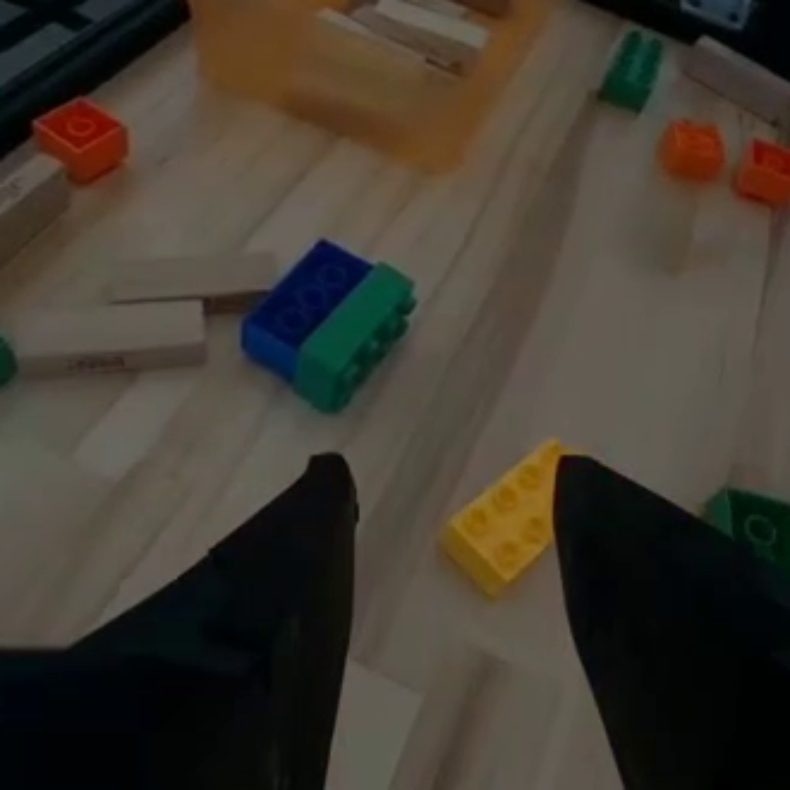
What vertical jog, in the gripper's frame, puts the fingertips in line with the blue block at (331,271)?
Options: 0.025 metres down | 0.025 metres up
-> 0.025 metres down
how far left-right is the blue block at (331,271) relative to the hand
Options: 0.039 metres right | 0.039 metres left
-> 0.039 metres left
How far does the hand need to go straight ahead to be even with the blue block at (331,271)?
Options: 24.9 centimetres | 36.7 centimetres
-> 24.9 centimetres
